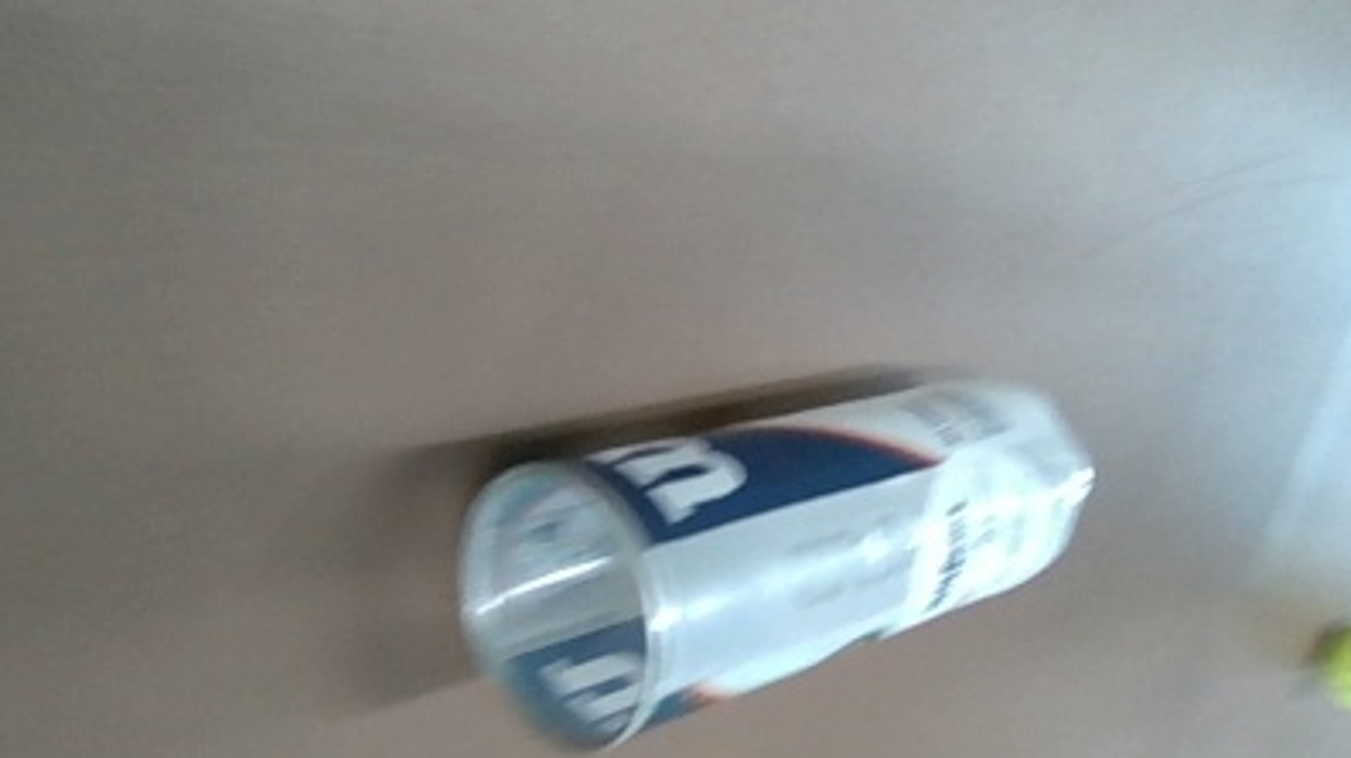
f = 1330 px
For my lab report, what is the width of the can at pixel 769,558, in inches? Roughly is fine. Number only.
3
